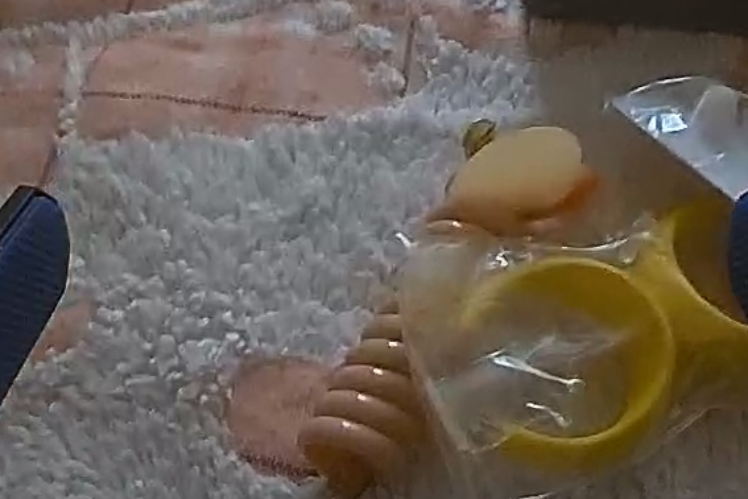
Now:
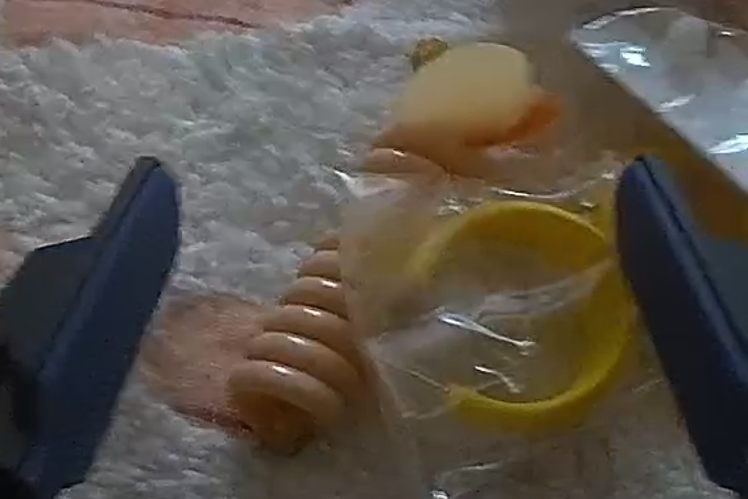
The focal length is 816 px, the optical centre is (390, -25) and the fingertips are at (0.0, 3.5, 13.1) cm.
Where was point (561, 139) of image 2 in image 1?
[602, 207]
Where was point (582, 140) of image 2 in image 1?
[622, 205]
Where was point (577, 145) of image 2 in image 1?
[617, 211]
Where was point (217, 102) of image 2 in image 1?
[281, 186]
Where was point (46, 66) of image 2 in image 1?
[125, 157]
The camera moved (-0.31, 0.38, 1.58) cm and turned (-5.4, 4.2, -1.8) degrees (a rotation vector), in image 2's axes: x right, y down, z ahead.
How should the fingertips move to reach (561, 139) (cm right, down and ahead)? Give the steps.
In image 1: (602, 207)
Lens distortion: too large to triangulate
Depth by eye ≈ 13.7 cm
Right of the camera = (x - centre x) · depth / focal length = (561 - 390) · 13.7 / 816 = 2.9 cm
Down from the camera = (y - centre y) · depth / focal length = (139 - (-25)) · 13.7 / 816 = 2.8 cm
From the fingertips = (right, down, depth) - fingertips = (2.9, 2.8, 13.7) - (0.0, 3.5, 13.1) = (2.9, -0.7, 0.6) cm
Would closing now pinch that exact spot? maybe
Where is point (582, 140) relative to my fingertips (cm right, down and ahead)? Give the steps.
In image 1: (622, 205)
Lens distortion: too large to triangulate
Depth by eye ≈ 14.2 cm
Right of the camera ≈ 3.5 cm
Down from the camera ≈ 3.0 cm
From the fingertips = (right, down, depth) - fingertips = (3.5, 3.0, 14.2) - (0.0, 3.5, 13.1) = (3.5, -0.5, 1.1) cm
Would closing now pinch that exact spot? maybe
